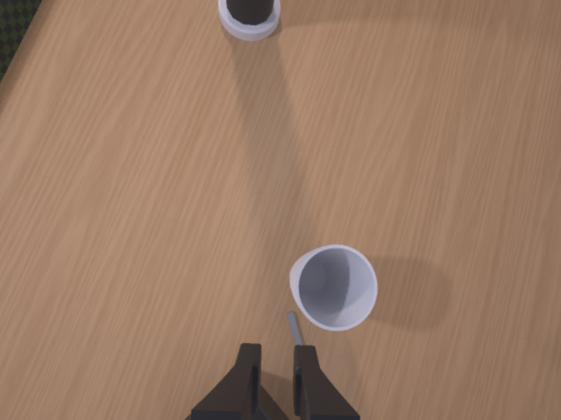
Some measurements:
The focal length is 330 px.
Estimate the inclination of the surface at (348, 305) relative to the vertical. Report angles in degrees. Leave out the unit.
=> 6
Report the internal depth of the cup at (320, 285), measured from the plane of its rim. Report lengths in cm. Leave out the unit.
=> 13.1
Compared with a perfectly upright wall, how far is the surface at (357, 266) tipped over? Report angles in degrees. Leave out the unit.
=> 4
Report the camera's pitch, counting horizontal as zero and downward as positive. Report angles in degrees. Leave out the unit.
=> 80
